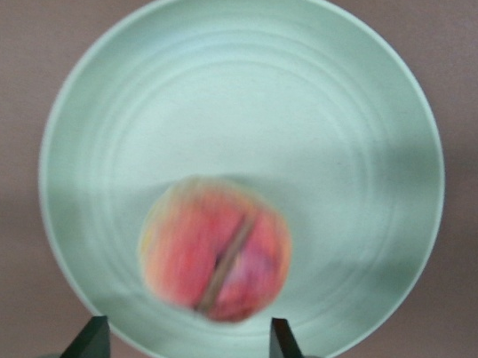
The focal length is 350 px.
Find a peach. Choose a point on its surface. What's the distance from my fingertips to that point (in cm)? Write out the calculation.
Where the fingertips would meet: at (191, 331), depth ≈ 16.4 cm
Peach: at (214, 248), depth ≈ 17.3 cm
Forward = object depth - fingertip depth = 17.3 - 16.4 = 0.9 cm
Right of the fingertips ≈ 1.1 cm
Down from the fingertips ≈ -3.9 cm
Distance = √(forward² + right² + down²) = √(0.9² + 1.1² + (-3.9)²) = 4.2 cm
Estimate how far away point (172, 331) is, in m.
0.232
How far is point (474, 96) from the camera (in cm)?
19.3
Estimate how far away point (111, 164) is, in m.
0.218
